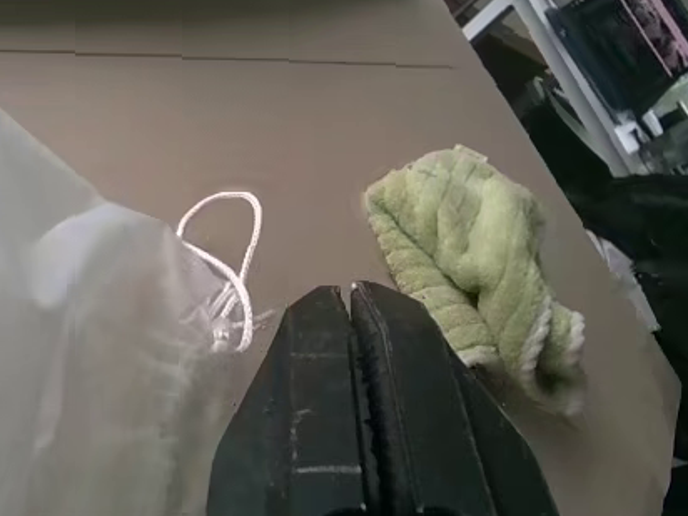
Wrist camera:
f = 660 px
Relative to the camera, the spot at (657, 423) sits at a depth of 547 millimetres.
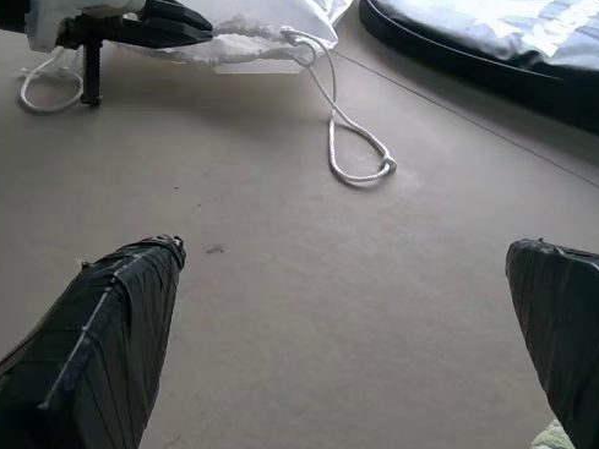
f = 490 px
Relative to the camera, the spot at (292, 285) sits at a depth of 229 millimetres.
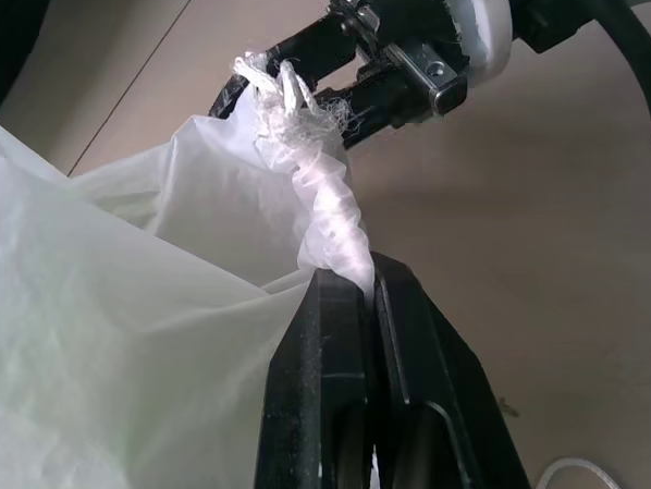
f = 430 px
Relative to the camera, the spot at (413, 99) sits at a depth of 145 millimetres.
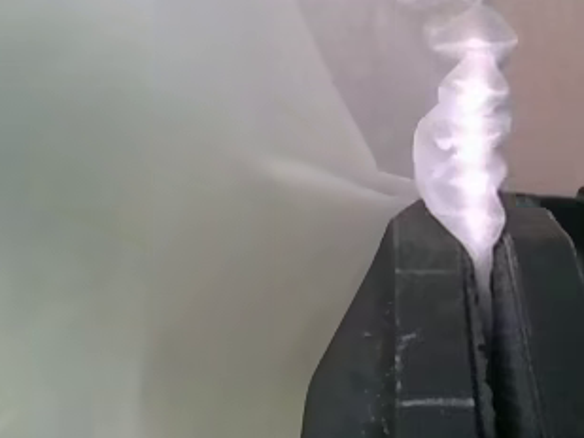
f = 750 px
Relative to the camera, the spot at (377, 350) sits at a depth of 68 millimetres.
